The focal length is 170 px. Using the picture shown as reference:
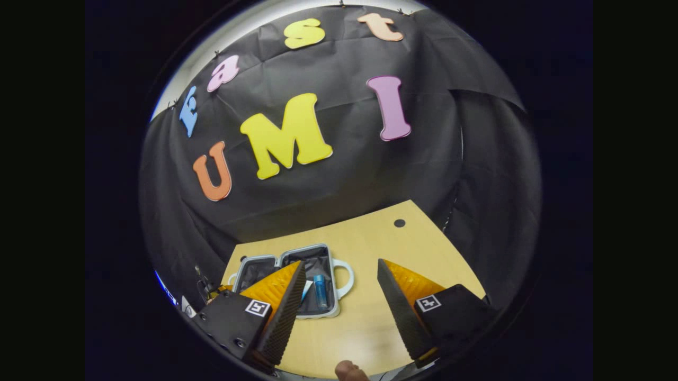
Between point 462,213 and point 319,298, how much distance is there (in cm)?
100.4

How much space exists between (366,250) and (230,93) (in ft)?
3.269

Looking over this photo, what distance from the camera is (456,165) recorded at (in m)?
0.708

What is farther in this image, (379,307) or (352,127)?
(352,127)

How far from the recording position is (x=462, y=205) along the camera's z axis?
2.808 ft

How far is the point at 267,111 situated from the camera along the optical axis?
0.564 m

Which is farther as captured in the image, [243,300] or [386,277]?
[386,277]

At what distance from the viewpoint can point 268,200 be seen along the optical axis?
29.22 inches

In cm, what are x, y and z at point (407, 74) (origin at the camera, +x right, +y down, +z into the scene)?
(28.8, -57.7, 49.2)

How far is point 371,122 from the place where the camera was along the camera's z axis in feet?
1.872

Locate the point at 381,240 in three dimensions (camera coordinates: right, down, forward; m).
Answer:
(0.162, 0.212, 0.622)

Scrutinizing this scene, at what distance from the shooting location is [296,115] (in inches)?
22.46

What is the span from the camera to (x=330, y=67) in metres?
0.490

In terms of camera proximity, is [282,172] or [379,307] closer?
[379,307]

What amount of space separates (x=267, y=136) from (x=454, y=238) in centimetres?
135.9

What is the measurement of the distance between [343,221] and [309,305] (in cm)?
47.0

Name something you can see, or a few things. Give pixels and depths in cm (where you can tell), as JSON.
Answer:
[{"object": "handle", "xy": [344, 278], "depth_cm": 51.2}, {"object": "blue tube", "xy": [320, 291], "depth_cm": 43.6}, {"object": "open light-grey hard-shell suitcase", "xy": [305, 259]}, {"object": "worktop", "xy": [371, 328]}]

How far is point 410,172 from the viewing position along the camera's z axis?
2.266 feet
